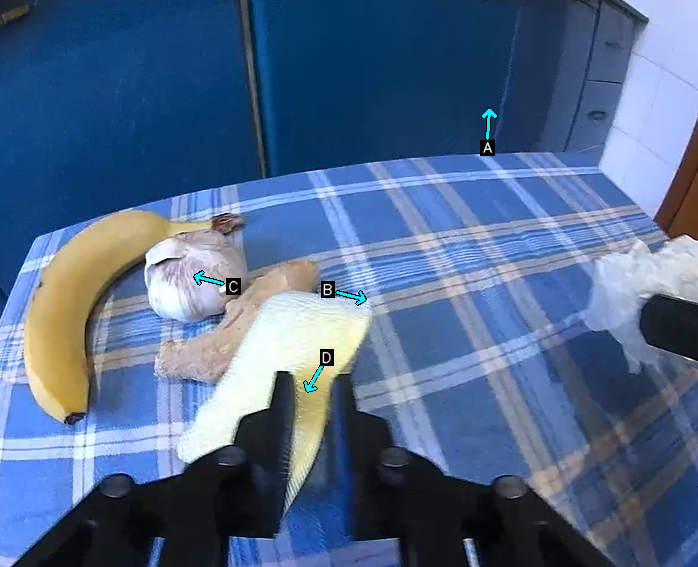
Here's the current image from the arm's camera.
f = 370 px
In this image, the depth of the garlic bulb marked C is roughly 16.7 cm.
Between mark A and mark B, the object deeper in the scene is mark A.
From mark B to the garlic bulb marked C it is 8.6 cm.
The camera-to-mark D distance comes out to 12.1 cm.
